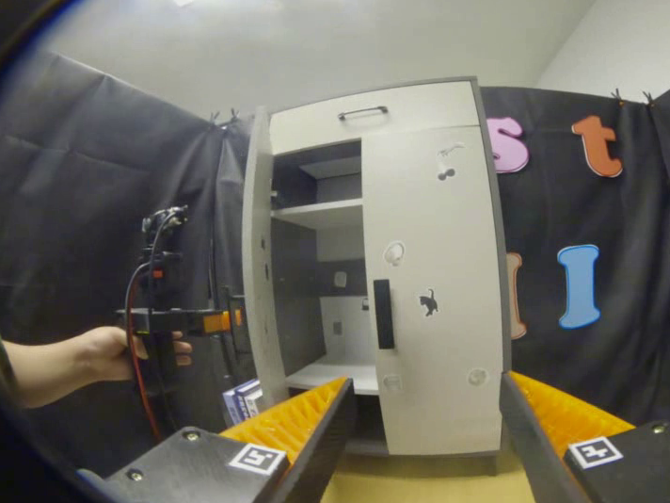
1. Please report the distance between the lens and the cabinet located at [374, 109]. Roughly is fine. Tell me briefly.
Along the camera's viewing axis, the cabinet located at [374, 109] is 62 centimetres out.
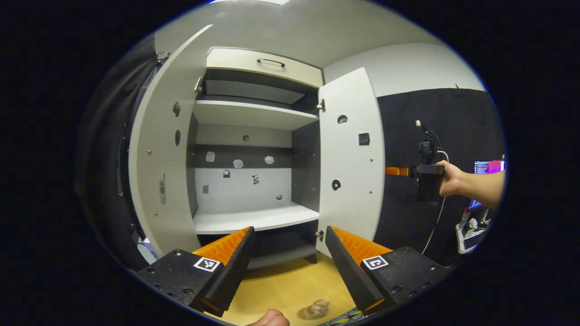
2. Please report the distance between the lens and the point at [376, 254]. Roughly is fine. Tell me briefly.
Along the camera's viewing axis, the point at [376, 254] is 7 centimetres out.
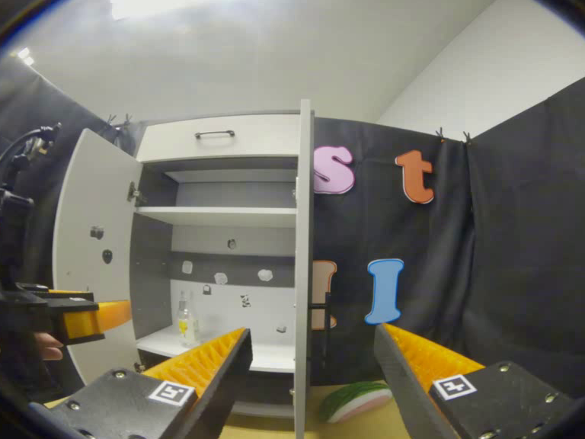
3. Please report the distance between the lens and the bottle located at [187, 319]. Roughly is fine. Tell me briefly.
Along the camera's viewing axis, the bottle located at [187, 319] is 62 centimetres out.
